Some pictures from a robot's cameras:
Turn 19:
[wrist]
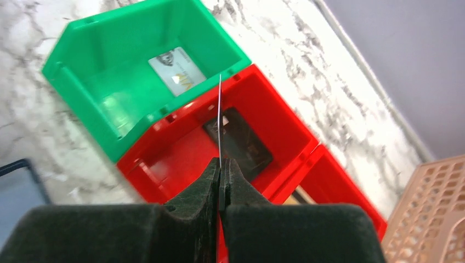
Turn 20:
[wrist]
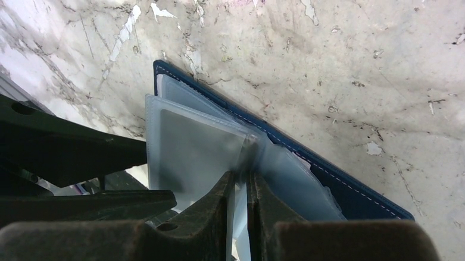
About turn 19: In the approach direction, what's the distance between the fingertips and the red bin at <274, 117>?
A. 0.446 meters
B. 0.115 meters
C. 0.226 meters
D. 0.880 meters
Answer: B
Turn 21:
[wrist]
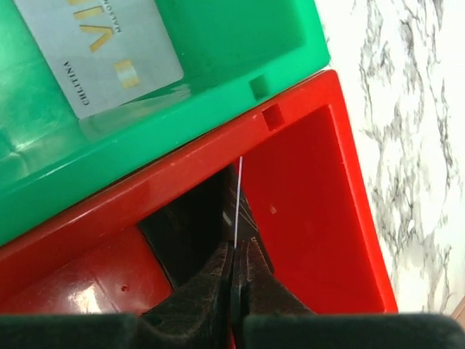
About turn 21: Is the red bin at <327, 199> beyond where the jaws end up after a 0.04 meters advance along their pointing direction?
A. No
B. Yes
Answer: A
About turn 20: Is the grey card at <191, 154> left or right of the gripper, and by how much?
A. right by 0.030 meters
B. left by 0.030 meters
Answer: B
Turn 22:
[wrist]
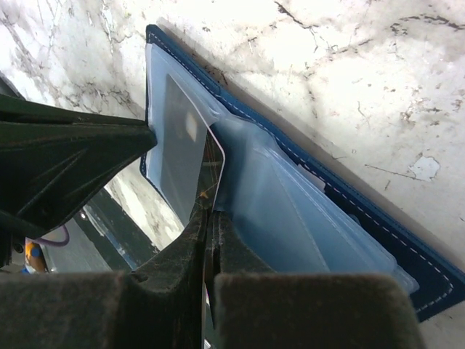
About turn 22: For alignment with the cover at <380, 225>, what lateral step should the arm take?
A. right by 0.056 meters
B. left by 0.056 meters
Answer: A
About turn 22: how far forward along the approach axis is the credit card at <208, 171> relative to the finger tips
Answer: 0.011 meters
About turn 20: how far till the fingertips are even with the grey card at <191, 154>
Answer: 0.011 meters
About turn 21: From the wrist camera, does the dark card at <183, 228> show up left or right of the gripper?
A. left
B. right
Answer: A
